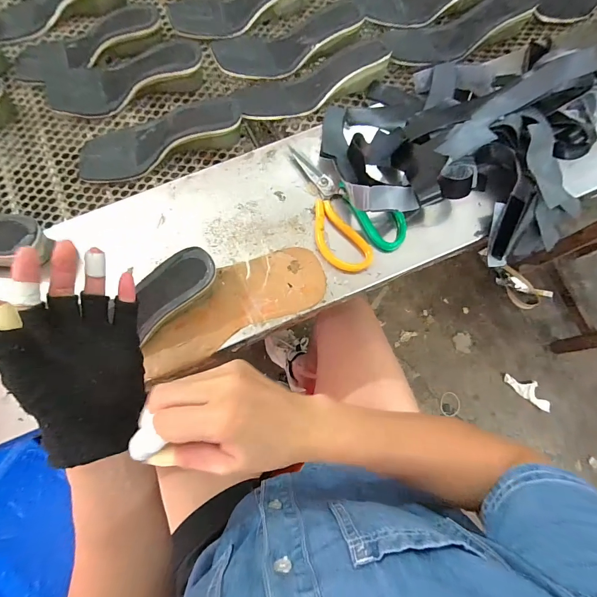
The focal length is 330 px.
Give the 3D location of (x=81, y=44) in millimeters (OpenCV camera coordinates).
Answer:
(-346, -404, 529)

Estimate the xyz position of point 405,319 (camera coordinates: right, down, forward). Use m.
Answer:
(0.356, 0.072, 1.120)

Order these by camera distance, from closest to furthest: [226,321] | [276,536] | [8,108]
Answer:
[276,536] → [226,321] → [8,108]

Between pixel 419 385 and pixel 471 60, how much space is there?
0.868 m

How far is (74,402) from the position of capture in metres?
0.218

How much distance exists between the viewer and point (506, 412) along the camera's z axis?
104.1 centimetres

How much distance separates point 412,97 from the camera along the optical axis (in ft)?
1.553

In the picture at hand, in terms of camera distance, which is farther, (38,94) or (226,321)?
(38,94)

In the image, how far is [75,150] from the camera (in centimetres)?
48.2

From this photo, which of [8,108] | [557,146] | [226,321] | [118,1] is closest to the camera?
[226,321]

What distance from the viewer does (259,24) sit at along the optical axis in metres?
0.533

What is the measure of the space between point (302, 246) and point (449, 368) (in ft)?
2.838

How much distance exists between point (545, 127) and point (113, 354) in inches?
20.14

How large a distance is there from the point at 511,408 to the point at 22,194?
1.300 meters

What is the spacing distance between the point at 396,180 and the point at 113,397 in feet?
1.333

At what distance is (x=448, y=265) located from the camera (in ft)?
3.838

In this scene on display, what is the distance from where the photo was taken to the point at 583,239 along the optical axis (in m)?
0.901

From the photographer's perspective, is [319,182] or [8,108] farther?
[8,108]

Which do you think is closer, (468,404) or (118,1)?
(118,1)

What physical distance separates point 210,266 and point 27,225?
22.1 centimetres

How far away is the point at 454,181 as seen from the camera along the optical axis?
0.382 metres

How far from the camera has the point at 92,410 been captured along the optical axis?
227mm

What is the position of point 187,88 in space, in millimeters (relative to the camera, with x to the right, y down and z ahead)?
(-170, -317, 507)
